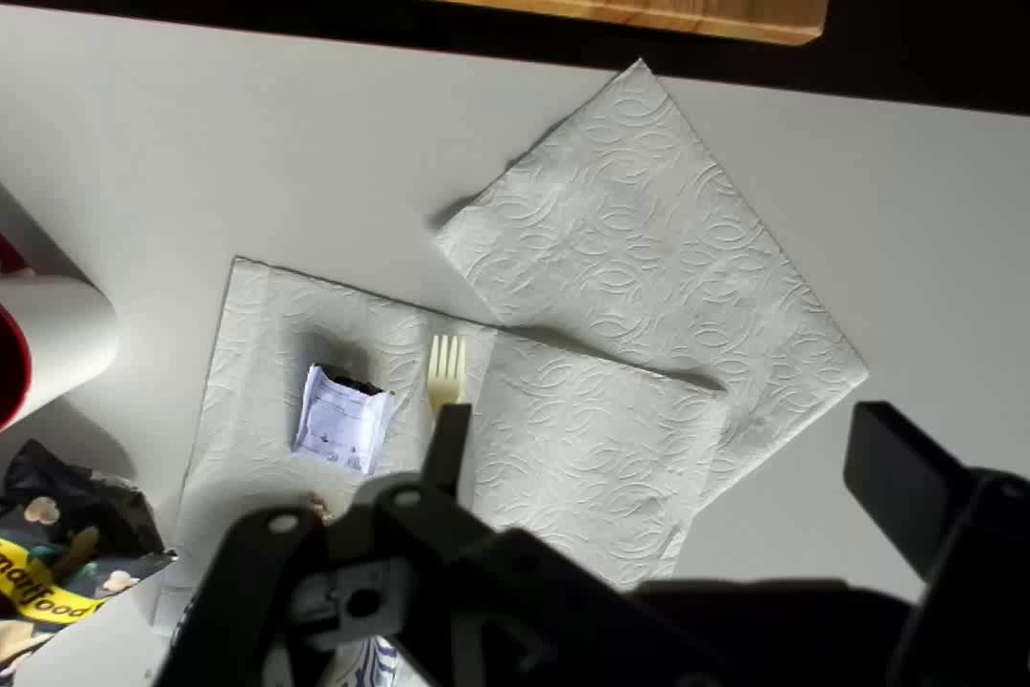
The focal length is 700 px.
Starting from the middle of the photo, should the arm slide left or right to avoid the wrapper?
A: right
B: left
A
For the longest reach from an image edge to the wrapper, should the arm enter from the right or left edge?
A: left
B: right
B
